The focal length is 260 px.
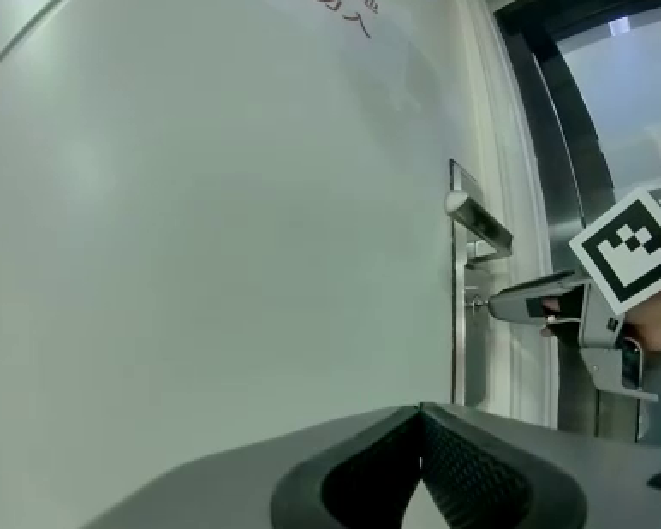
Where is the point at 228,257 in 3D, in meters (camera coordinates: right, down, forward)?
(-0.061, -0.004, 0.160)

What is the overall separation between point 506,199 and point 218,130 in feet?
1.246

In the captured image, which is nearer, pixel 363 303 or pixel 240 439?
pixel 240 439

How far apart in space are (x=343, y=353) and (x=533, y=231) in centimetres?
37.1

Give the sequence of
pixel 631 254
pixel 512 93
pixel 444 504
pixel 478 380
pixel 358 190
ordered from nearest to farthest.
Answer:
1. pixel 444 504
2. pixel 631 254
3. pixel 358 190
4. pixel 478 380
5. pixel 512 93

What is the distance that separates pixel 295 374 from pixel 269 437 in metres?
0.043

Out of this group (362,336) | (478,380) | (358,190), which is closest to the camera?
(362,336)

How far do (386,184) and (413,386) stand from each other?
0.195 metres

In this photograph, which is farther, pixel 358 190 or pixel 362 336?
pixel 358 190

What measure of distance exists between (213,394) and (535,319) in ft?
0.824

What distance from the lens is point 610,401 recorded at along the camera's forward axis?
32.0cm

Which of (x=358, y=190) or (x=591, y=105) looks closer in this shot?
(x=358, y=190)

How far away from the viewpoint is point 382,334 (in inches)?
8.18

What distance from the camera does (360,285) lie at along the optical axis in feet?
0.677

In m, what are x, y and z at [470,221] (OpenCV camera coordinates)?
(0.119, -0.040, 0.200)

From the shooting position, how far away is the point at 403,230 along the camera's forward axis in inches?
9.56

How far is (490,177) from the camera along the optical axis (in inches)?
13.71

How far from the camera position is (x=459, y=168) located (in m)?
0.318

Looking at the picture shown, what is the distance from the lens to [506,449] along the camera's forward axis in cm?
5.3

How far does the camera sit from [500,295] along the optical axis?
0.706 ft

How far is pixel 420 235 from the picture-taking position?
255mm

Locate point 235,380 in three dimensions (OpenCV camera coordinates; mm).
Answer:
(-58, 66, 146)

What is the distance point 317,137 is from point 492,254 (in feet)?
0.728
